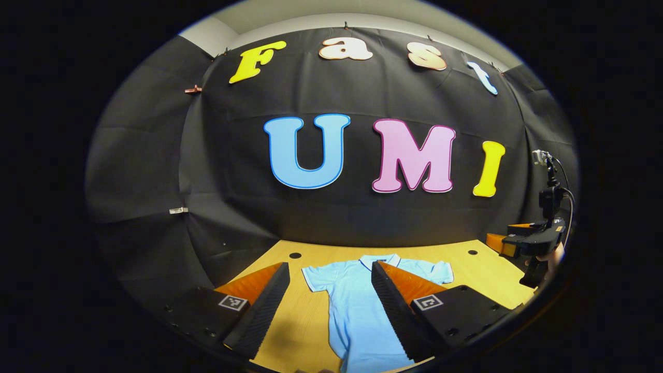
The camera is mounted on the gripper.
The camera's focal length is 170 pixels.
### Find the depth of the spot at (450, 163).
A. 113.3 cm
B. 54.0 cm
B.

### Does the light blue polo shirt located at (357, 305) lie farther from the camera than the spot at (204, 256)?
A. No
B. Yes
A.

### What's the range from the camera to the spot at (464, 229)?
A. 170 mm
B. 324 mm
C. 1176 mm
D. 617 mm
D.

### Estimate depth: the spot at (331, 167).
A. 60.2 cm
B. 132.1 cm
A.

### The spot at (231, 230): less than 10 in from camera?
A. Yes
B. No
B.

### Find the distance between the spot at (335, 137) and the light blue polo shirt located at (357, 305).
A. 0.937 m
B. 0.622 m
B.

